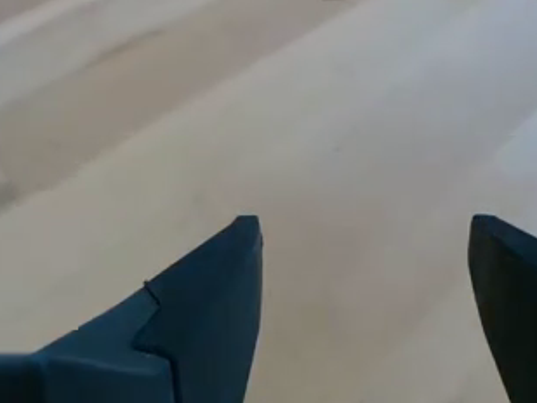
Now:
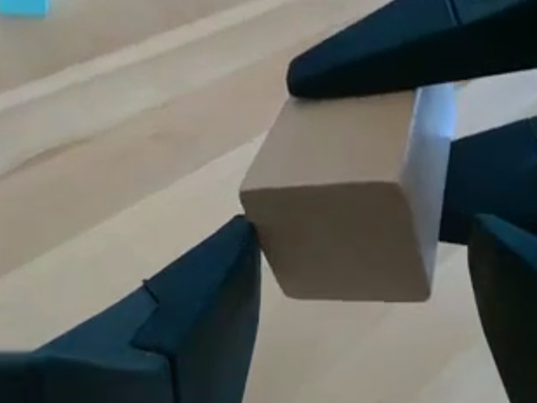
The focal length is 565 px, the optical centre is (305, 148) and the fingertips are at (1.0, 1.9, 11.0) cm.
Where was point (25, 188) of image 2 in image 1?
[117, 72]
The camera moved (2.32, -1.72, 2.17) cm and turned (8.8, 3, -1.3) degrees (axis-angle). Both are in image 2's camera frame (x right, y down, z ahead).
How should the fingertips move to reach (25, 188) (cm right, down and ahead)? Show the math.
Match in image 1: (117, 72)
Lens distortion: small
With the camera's turn undone = (117, 72) rotated by (-8.8, -3, 1.3) degrees = (86, 154)
Shift in x = 86 - 25 = 61 px
Pixels from centre = 86 - 305 = -219 px
Depth = (focal length * move right - pixels from centre * move ahead) / shift = (565 * 2.32 - (-219) * 2.17) / 61 = (1310.8 - (-475.23)) / 61 = 1786.03 / 61 = 29.3 cm
Right of the camera = (x - centre x) * depth / focal length = (25 - 305) * 29.3 / 565 = -14.5 cm
Down from the camera = (y - centre y) * depth / focal length = (188 - 148) * 29.3 / 565 = 2.1 cm
From the fingertips = (right, down, depth) - fingertips = (-14.5, 2.1, 29.3) - (1.0, 1.9, 11.0) = (-15.5, 0.2, 18.3) cm
Between the fingers? no
